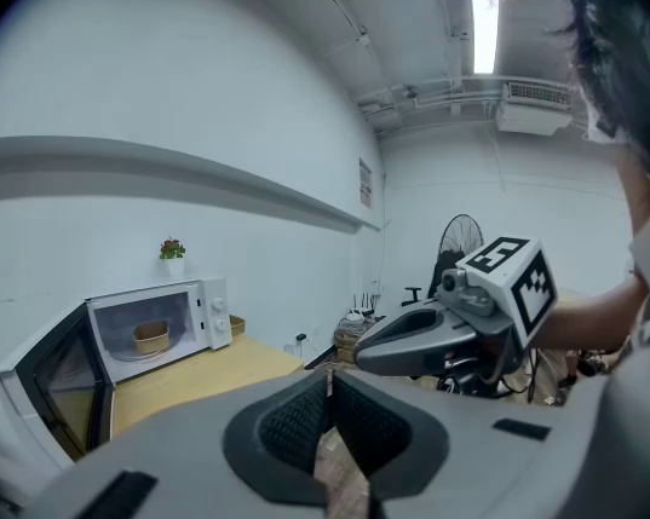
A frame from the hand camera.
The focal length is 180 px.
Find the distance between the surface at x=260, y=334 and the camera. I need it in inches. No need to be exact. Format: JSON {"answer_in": 43}
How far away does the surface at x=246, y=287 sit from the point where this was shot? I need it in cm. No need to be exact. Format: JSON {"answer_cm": 103}
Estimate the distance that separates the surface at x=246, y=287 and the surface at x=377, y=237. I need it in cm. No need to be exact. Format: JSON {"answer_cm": 221}
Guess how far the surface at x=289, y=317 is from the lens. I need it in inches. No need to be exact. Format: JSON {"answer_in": 53}
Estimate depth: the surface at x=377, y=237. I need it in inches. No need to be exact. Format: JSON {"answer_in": 109}
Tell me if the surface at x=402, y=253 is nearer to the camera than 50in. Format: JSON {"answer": false}
